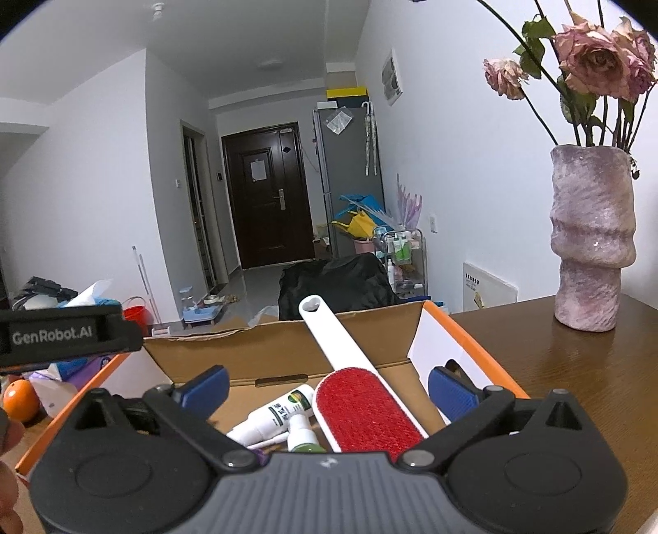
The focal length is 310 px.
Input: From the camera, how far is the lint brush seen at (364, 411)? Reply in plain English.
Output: Its depth is about 0.19 m.
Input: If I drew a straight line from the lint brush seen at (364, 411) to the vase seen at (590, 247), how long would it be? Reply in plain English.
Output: Looks like 0.33 m.
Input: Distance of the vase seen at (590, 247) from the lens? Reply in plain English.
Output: 0.26 m or so.
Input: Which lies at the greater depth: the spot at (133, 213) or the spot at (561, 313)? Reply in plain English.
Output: The spot at (133, 213) lies farther out.
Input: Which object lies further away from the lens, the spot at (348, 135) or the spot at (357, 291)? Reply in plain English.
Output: The spot at (348, 135).
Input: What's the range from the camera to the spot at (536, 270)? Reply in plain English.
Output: 0.78 m or so.
